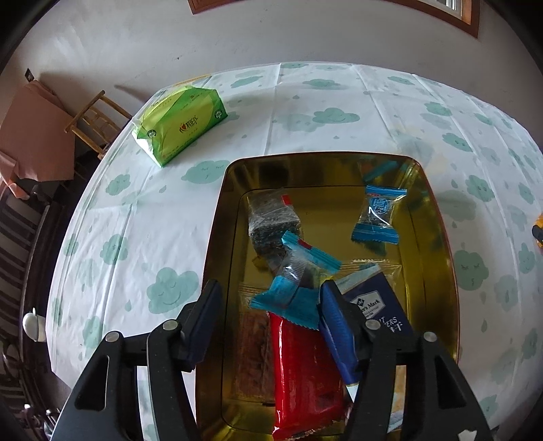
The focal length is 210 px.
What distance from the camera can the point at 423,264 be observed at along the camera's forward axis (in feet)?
0.487

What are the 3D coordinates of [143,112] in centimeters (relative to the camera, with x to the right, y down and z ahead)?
(-32.5, -30.0, 39.6)

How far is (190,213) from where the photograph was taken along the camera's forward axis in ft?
0.719

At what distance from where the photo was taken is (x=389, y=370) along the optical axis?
5.0 cm

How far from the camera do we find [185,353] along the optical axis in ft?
0.215

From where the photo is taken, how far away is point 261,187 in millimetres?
203

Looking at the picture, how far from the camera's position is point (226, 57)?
83.0 centimetres

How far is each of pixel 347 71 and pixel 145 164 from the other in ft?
1.425

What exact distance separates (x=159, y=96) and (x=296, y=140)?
0.465 meters

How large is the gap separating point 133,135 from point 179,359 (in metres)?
0.327

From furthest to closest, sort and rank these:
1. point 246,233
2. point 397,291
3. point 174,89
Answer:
point 174,89 > point 246,233 > point 397,291

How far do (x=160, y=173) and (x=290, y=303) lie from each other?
257mm

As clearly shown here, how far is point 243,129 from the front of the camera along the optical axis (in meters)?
0.270

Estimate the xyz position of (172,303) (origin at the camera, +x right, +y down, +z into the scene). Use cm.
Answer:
(-9.4, 7.0, 17.8)

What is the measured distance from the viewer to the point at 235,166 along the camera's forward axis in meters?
0.173

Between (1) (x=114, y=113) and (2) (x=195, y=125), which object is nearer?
(2) (x=195, y=125)

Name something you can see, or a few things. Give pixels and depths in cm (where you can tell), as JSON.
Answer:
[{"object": "gold-lined rectangular metal tin", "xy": [234, 217], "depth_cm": 18.9}, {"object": "blue-and-clear twist-end candy wrapper", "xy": [294, 283]}, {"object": "desk", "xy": [143, 217], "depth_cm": 23.2}]

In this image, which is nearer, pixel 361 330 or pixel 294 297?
pixel 361 330
